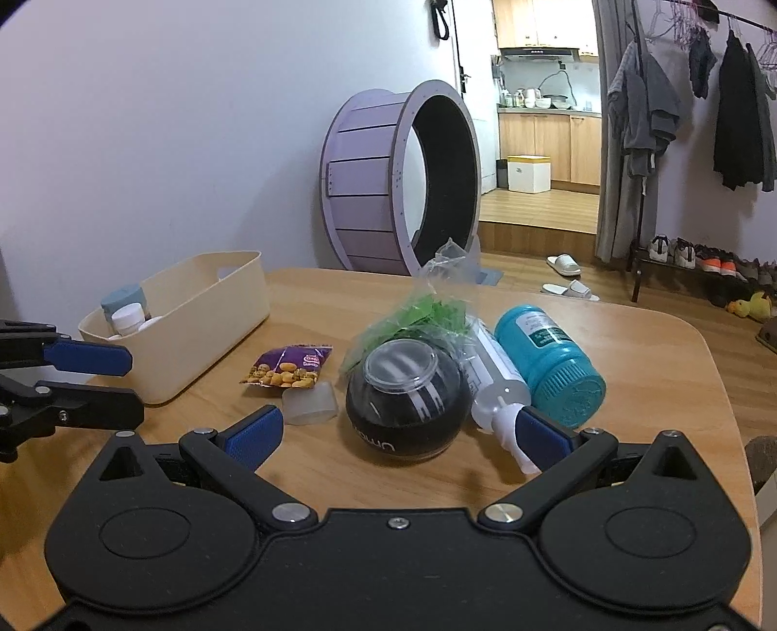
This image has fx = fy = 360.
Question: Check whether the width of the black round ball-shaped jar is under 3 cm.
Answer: nope

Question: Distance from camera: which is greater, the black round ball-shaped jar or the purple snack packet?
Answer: purple snack packet

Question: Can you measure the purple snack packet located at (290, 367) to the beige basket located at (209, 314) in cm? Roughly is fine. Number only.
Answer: 10

